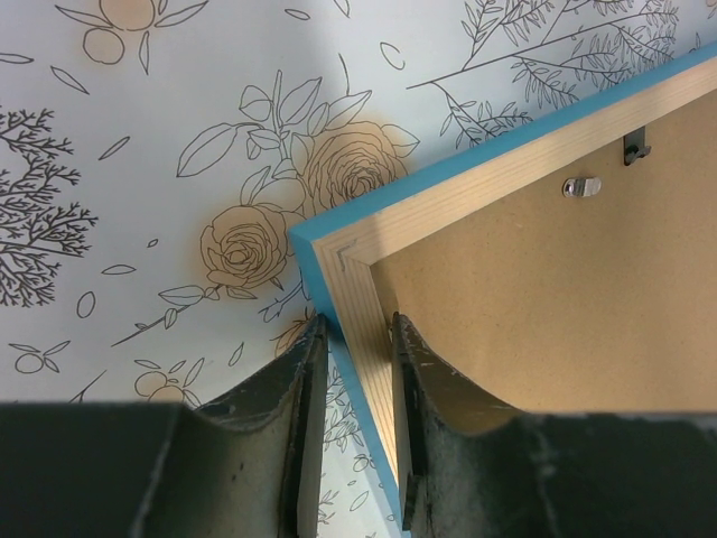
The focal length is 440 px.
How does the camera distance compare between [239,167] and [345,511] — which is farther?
[345,511]

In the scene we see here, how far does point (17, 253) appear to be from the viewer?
0.346 ft

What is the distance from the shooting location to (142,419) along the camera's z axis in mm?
33

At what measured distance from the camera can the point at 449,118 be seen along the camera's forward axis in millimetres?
156

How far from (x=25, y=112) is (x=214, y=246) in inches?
2.08

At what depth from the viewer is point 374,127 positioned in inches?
5.63

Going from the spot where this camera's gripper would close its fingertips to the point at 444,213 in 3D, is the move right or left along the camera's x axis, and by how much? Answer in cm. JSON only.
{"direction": "right", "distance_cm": 2.7}

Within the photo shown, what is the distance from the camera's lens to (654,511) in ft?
0.10

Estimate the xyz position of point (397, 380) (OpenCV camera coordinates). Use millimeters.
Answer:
(8, 29, 116)

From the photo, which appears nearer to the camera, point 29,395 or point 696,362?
point 29,395

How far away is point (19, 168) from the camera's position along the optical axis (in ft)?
0.33

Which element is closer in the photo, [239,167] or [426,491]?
[426,491]

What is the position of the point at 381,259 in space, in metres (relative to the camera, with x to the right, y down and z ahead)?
(0.005, -0.003, 0.143)

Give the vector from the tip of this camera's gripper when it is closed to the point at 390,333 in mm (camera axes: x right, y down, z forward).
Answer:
(11, 2, 1)

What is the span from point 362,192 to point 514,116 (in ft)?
0.24

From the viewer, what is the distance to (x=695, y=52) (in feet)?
0.70

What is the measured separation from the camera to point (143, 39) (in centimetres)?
10.6

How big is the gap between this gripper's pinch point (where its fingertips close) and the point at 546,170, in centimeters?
8.7

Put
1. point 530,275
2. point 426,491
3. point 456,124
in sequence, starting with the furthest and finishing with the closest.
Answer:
1. point 530,275
2. point 456,124
3. point 426,491

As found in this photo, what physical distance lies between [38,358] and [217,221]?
0.06m

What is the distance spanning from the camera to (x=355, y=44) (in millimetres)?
132

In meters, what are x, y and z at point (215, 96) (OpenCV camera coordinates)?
(-0.040, -0.047, 0.117)

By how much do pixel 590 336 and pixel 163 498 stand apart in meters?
0.23

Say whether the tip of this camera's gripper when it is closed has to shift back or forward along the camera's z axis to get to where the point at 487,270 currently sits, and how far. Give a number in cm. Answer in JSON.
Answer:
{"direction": "forward", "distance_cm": 2.0}

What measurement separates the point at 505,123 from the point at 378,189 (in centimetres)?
6.3

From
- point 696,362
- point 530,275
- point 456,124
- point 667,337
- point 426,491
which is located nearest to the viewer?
point 426,491

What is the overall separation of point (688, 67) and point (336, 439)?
0.704ft
